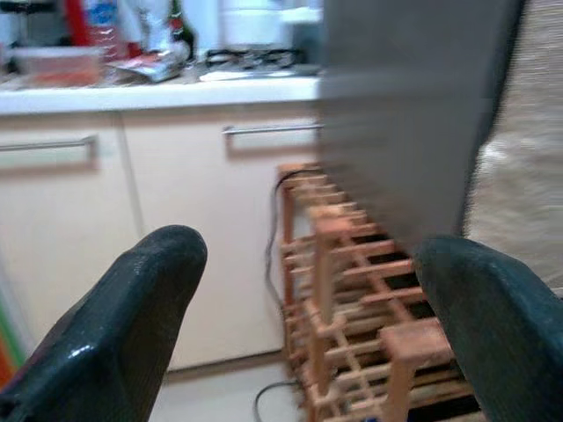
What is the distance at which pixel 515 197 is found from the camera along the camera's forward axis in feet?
0.896

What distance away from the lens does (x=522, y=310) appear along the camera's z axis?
0.065 meters

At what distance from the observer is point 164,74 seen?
2.189 ft

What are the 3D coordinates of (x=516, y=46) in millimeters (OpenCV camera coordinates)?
(156, -111, 239)

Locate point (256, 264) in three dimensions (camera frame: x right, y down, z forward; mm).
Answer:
(-61, 120, 831)

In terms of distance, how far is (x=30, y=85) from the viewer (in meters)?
0.595

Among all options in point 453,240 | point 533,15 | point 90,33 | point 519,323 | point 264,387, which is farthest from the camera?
point 264,387

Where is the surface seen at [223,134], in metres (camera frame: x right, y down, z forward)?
(-0.112, -0.144, 0.677)

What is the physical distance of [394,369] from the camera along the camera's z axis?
1.066ft

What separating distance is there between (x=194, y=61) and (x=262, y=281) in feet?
1.784

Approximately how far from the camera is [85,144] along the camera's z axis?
2.059 ft

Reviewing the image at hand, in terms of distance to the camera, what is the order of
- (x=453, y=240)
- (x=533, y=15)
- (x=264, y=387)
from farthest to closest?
(x=264, y=387) > (x=533, y=15) > (x=453, y=240)

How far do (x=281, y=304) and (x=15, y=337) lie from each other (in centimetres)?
57.4

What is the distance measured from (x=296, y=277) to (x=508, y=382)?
0.789 meters

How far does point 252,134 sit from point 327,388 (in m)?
0.489

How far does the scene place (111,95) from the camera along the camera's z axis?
0.598 m

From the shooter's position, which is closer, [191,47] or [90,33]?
[90,33]

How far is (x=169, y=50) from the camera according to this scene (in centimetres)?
71.6

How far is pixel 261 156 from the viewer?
712 millimetres

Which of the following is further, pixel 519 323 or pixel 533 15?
pixel 533 15

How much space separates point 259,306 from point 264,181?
332mm

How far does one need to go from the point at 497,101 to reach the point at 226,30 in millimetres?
807

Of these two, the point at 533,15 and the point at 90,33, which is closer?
the point at 533,15
